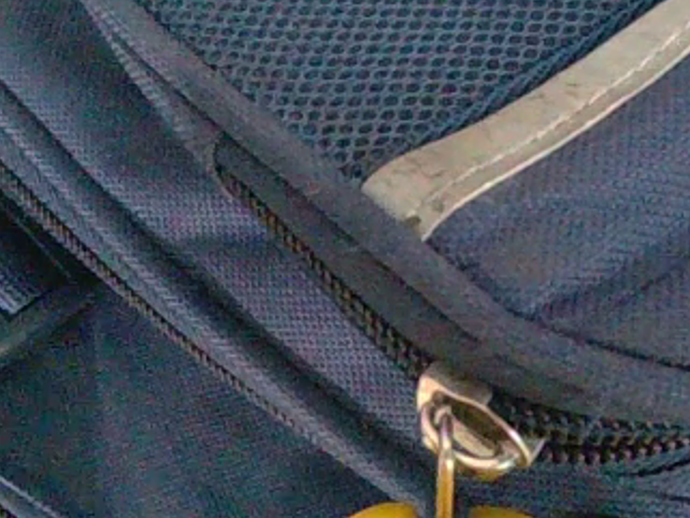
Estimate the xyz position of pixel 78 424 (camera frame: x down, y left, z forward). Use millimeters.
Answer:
(29, 46, 152)

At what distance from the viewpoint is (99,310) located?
0.15 meters

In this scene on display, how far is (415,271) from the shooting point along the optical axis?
3.26 inches

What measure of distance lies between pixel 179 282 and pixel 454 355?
42 mm

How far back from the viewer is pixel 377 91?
0.313 ft

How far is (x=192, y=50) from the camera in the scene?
99mm

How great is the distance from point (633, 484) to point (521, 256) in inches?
1.25

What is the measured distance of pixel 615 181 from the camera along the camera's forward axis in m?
0.09

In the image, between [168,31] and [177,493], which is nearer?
[168,31]

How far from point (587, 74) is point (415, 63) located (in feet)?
0.06

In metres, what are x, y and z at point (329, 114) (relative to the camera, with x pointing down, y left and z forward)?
(-0.016, 0.001, 0.094)

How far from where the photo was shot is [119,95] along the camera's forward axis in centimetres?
11.4

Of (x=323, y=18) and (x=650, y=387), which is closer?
(x=650, y=387)

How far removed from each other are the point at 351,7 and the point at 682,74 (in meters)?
0.04

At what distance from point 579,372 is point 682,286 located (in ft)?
0.06

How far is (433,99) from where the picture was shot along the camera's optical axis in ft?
0.31

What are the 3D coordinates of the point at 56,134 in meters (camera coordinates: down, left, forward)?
(-0.016, 0.037, 0.114)

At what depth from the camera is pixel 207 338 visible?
108 millimetres

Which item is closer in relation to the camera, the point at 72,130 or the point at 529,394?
the point at 529,394

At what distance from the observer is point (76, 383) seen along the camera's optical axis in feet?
0.50

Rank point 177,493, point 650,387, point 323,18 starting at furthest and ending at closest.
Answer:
point 177,493 → point 323,18 → point 650,387

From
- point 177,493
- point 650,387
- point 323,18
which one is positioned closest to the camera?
point 650,387
